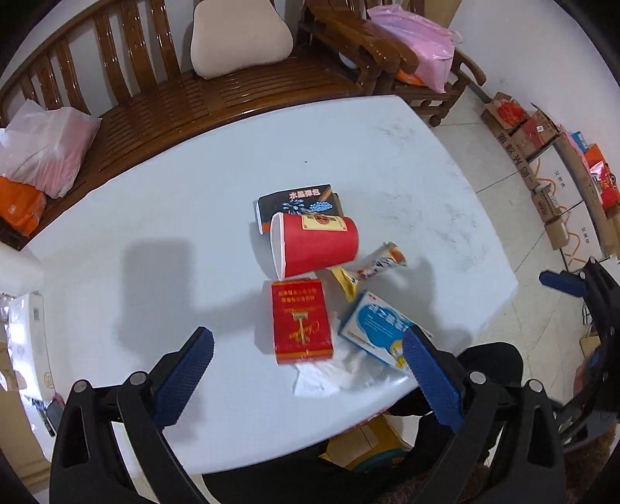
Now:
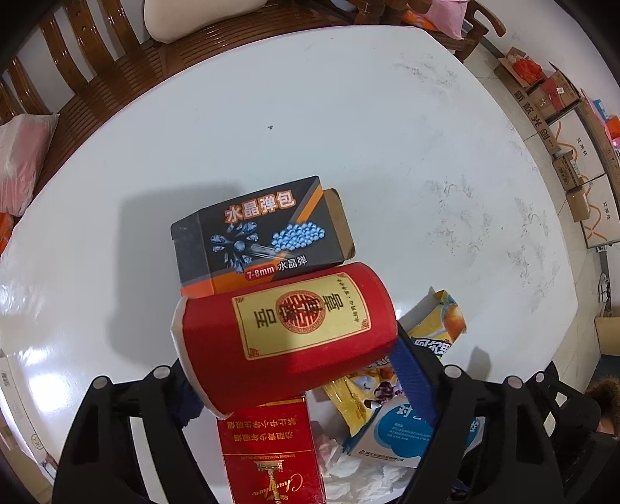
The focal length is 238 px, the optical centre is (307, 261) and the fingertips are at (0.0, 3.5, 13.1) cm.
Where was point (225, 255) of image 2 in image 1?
[289, 211]
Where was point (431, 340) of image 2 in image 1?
[382, 257]
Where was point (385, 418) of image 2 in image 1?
[362, 309]
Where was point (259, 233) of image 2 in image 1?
[304, 203]
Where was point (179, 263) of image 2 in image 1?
[264, 213]
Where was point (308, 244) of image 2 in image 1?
[325, 210]
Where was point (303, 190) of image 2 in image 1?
[323, 189]
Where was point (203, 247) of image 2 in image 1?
[278, 207]
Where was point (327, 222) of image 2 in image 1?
[333, 203]
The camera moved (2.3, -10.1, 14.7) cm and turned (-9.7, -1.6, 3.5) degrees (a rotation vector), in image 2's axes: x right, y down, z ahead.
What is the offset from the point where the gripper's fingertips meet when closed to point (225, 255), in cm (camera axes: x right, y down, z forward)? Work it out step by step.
Match in image 1: (289, 211)
Lens distortion: small
Corrected for the turn = (289, 211) rotated by (9.7, 1.6, -3.5) degrees = (290, 168)
Shift in y = 168 - 255 = -87 px
Pixels from centre = 168 - 261 = -93 px
Depth = (focal length * move down - pixels from centre * move ahead) / shift = (238 * (-10.1) - (-93) * 14.7) / (-87) = (-2403.8 - (-1367.1)) / (-87) = -1036.7 / (-87) = 11.9 cm
Right of the camera = (x - centre x) * depth / focal length = (225 - 307) * 11.9 / 238 = -4.1 cm
Down from the camera = (y - centre y) * depth / focal length = (255 - 261) * 11.9 / 238 = -0.3 cm
Offset = (right, down, depth) - fingertips = (-4.1, -0.3, 11.9) - (0.0, 3.5, 13.1) = (-4.1, -3.8, -1.2) cm
Would closing now pinch that exact spot? no
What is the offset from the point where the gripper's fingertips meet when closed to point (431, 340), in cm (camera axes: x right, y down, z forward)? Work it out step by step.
Match in image 1: (382, 257)
Lens distortion: too large to triangulate
Depth: about 12.0 cm
Right of the camera: about 7.2 cm
Down from the camera: about 4.6 cm
Offset = (right, down, depth) - fingertips = (7.2, 4.6, 12.0) - (0.0, 3.5, 13.1) = (7.2, 1.1, -1.1) cm
Would closing now pinch that exact spot? no
